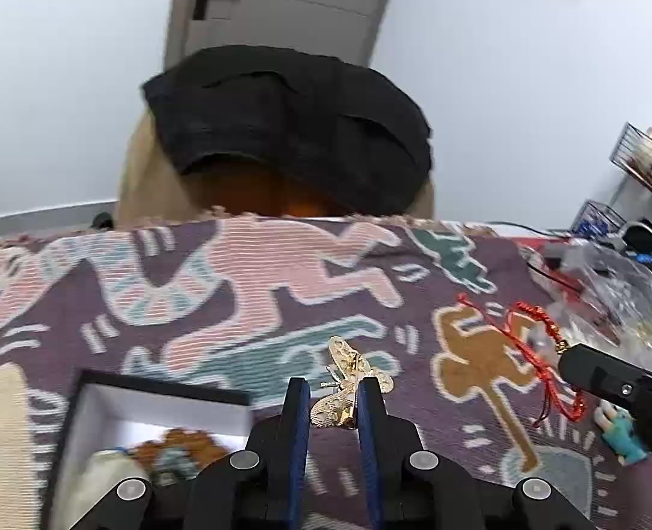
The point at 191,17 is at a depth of 112.2 cm.
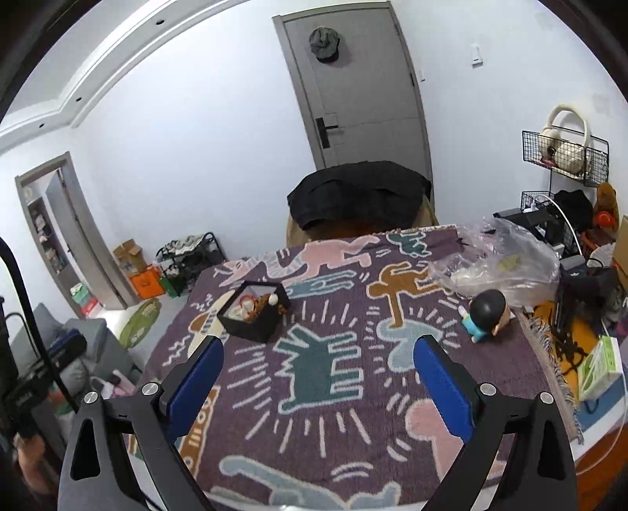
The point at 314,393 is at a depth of 33.0 cm.
